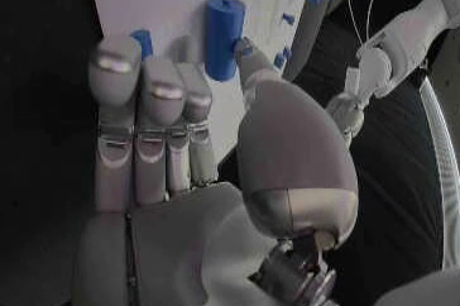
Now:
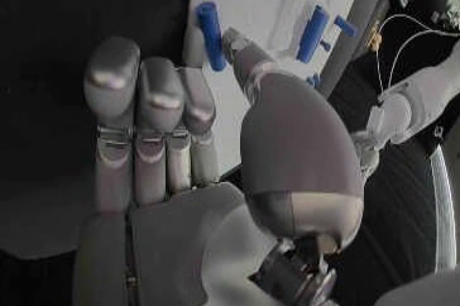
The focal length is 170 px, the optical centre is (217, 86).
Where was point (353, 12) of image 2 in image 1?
out of view
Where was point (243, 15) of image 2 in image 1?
[176, 31]
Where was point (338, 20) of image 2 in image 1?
out of view
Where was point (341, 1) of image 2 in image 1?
out of view
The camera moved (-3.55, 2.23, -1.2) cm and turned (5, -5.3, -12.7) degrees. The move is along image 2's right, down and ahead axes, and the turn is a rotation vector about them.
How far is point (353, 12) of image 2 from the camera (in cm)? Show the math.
In image 1: out of view, so can't triangulate
Estimated depth ≈ 33.2 cm
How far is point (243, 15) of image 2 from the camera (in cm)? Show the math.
In image 1: (176, 31)
Lens distortion: too large to triangulate
Estimated depth ≈ 14.6 cm
